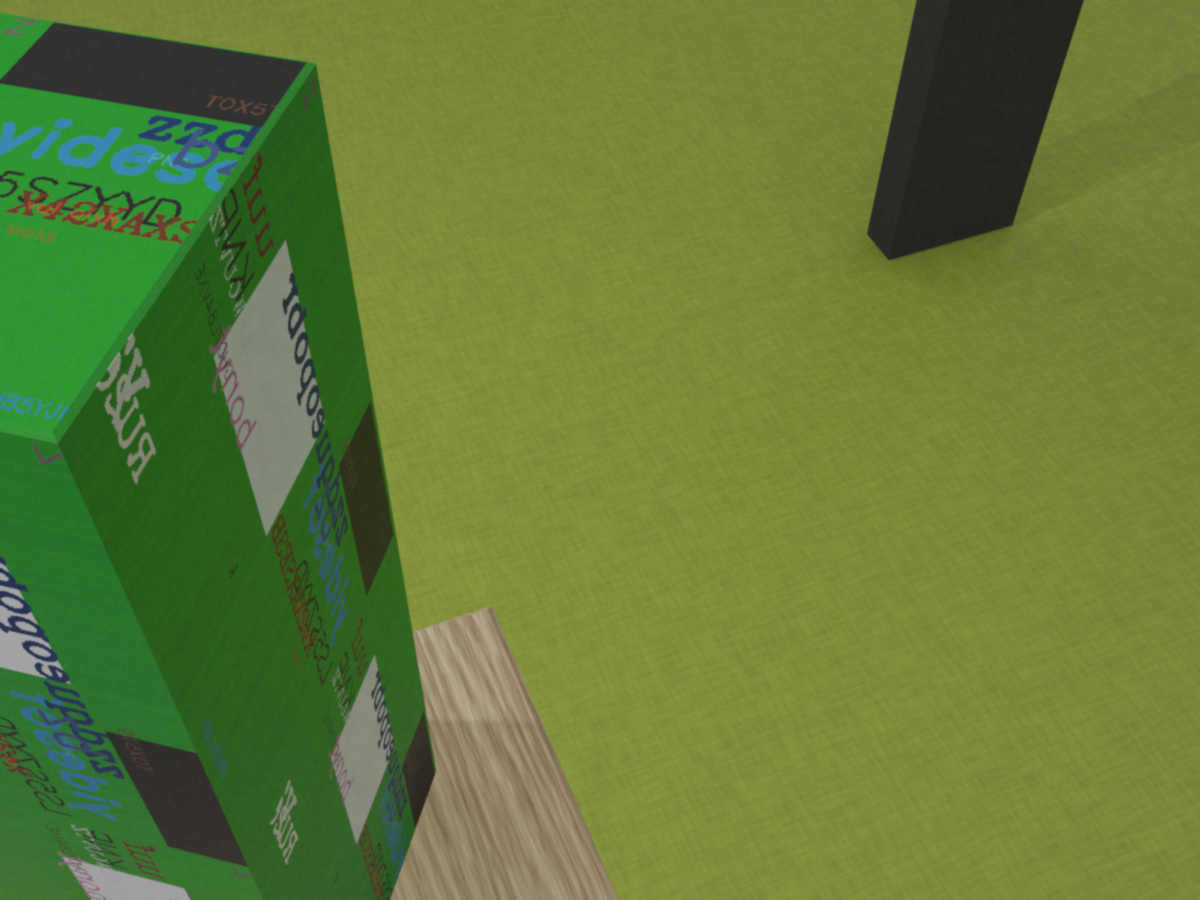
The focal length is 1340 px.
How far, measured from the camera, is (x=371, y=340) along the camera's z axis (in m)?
1.64

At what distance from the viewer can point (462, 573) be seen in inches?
55.77

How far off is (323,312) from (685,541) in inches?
49.45

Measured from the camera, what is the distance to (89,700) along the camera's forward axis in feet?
0.61

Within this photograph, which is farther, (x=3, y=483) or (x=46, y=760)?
(x=46, y=760)

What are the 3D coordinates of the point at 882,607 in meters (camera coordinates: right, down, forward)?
(0.294, 0.164, 1.395)

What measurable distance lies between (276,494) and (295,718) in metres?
0.05

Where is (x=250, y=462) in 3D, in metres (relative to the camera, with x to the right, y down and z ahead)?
(-0.049, 0.002, 0.189)

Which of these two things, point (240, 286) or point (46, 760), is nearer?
point (240, 286)

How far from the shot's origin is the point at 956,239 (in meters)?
1.77

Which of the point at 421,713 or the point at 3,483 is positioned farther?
the point at 421,713

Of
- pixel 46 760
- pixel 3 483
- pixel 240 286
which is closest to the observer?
pixel 3 483

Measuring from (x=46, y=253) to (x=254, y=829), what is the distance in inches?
4.16

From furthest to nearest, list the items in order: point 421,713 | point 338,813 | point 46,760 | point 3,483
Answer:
point 421,713 > point 338,813 > point 46,760 > point 3,483

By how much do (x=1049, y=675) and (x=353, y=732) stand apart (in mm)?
1203

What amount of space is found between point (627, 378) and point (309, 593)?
4.556 ft

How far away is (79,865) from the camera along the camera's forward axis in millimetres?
241

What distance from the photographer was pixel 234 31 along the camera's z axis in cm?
207.9

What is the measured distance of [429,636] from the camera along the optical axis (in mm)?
369

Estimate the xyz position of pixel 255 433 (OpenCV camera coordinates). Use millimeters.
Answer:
(-49, -2, 189)

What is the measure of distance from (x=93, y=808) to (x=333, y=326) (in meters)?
0.09

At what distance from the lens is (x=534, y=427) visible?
5.093 ft

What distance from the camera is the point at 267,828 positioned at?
22.5 cm
